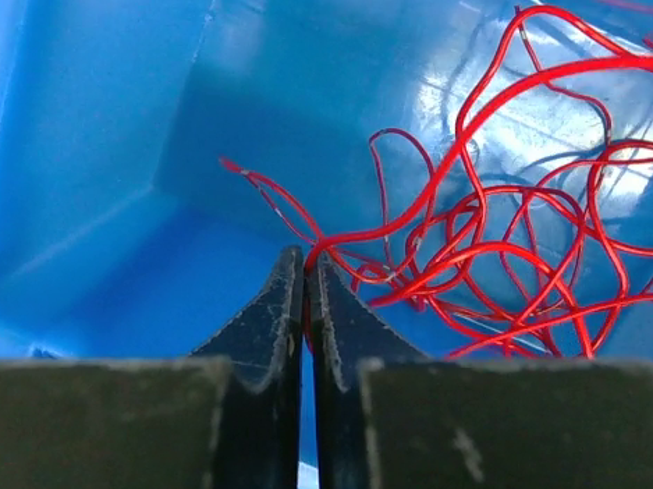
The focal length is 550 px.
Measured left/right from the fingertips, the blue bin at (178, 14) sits 42 millimetres left.
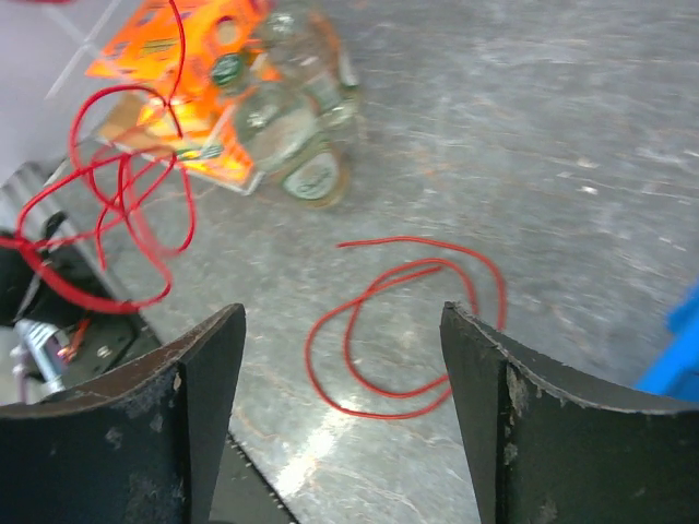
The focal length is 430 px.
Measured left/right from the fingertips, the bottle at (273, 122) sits 51 millimetres left.
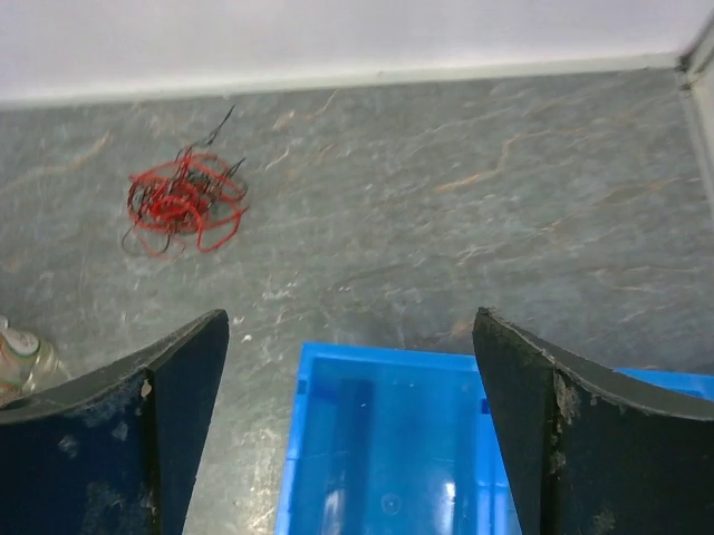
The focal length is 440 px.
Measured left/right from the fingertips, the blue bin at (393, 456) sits 39 millimetres right.
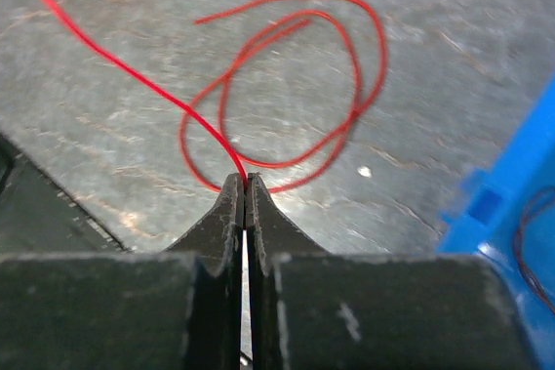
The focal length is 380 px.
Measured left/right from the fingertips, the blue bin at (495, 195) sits 85 millimetres right.
